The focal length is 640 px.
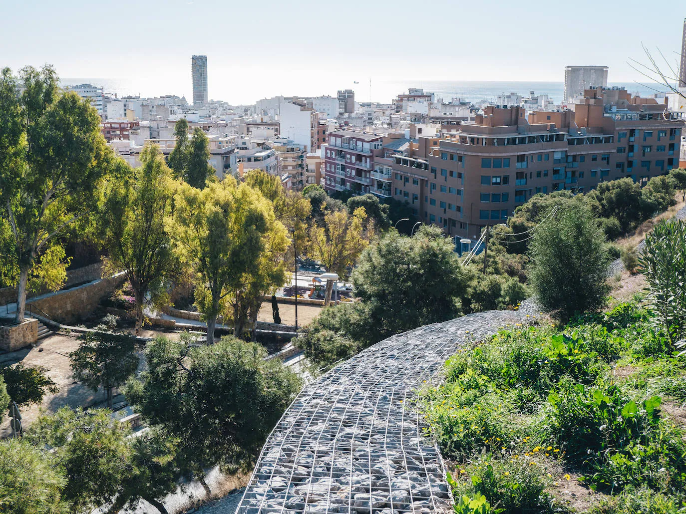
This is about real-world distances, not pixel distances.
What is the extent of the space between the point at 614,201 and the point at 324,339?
24.5 m

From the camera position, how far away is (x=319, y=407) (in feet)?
35.0

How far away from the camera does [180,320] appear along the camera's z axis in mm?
30766

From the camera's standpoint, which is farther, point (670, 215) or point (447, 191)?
point (447, 191)

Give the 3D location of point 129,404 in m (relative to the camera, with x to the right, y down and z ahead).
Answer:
(-5.30, 3.66, 15.82)

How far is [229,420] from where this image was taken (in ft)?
51.4

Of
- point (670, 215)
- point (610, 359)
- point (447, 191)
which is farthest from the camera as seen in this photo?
point (447, 191)

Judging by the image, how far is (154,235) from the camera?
26.6 metres

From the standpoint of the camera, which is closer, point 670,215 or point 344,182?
point 670,215

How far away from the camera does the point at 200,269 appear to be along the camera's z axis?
81.0ft

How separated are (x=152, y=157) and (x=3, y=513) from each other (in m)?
19.5

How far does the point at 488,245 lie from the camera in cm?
3731

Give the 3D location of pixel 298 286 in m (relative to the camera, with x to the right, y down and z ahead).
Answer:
(-2.92, 1.96, 42.09)

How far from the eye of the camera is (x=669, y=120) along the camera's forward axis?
6138cm

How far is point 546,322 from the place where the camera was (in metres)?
16.3

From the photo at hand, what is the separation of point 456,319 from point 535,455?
8782 mm

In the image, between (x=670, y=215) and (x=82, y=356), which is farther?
(x=670, y=215)

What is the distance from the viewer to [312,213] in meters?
57.0

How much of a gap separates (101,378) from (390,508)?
46.2 feet

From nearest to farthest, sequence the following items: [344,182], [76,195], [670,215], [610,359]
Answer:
[610,359], [76,195], [670,215], [344,182]

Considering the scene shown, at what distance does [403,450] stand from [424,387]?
229 centimetres

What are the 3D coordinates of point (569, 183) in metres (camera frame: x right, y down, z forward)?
(19.72, -6.36, 55.34)

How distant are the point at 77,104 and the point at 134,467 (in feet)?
54.0
